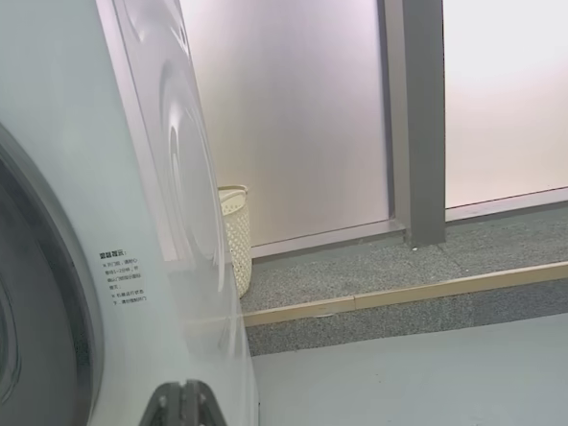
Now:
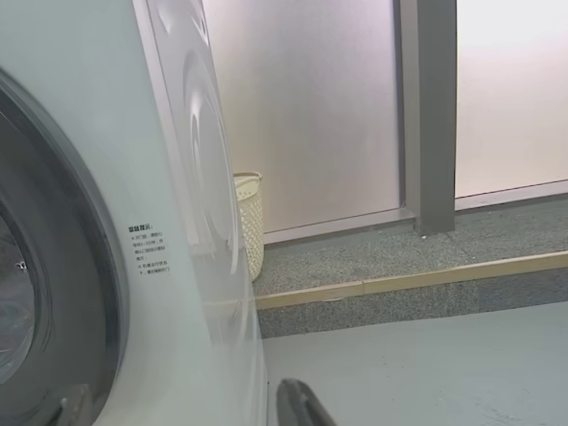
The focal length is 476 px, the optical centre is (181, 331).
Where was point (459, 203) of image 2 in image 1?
[449, 214]
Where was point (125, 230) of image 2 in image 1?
[95, 257]
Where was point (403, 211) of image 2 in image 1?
[393, 223]
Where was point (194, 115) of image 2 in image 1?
[172, 128]
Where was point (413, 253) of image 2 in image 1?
[404, 266]
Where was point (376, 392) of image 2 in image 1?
[372, 413]
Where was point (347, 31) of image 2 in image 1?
[333, 41]
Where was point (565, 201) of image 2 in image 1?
[557, 210]
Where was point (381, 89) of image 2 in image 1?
[368, 100]
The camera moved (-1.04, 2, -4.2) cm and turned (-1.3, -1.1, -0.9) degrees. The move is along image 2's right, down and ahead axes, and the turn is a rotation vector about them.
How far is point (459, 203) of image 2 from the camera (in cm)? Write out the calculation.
Same point in image 1: (449, 214)
Lens distortion: small
With the camera's turn undone = (449, 214) rotated by (1.3, 1.1, 0.9) degrees = (465, 205)
Disparity in x = 465 - 459 = 6 px, too small to triangulate
Depth by eye ~ 125.3 cm
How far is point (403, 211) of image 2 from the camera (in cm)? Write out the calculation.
Same point in image 1: (393, 223)
Lens distortion: small
With the camera's turn undone = (393, 223) rotated by (1.3, 1.1, 0.9) degrees = (407, 214)
Disparity in x = 407 - 403 = 4 px, too small to triangulate
Depth by eye ~ 129.3 cm
